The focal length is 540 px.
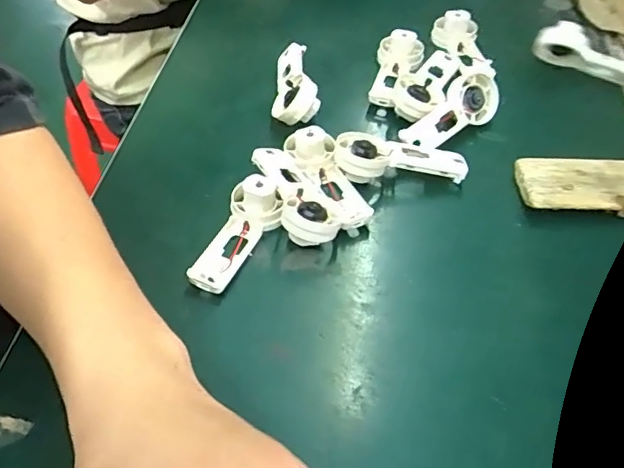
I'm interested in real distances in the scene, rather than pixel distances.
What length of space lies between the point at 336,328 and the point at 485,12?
43.7 cm

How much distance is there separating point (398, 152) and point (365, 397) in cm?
17.1

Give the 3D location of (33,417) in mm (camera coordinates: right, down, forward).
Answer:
(-146, 97, 282)

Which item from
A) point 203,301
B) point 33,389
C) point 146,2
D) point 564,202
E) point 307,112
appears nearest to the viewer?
point 33,389

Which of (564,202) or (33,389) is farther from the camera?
(564,202)

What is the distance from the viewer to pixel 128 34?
0.693 meters

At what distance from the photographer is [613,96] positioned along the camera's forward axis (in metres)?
0.479

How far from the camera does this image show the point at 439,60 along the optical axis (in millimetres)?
456

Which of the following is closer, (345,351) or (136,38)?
(345,351)

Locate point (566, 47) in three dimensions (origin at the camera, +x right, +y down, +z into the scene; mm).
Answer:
(206, -151, 444)

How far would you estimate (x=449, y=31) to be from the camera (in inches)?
19.49

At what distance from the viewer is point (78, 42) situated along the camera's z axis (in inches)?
28.79

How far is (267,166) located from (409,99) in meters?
0.121

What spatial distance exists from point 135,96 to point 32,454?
558 millimetres

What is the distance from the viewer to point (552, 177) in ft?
1.244

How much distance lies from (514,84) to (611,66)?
9.1 cm

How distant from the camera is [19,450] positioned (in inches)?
10.77

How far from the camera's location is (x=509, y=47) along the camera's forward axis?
0.549 metres

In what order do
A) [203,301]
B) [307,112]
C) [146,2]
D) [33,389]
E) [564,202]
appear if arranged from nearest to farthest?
[33,389]
[203,301]
[564,202]
[307,112]
[146,2]

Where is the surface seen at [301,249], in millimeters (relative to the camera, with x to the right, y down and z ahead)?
(-7, 10, 353)

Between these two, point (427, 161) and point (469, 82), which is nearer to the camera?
point (427, 161)

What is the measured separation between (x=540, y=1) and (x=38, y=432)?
1.842 ft

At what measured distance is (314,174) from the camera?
1.275 ft
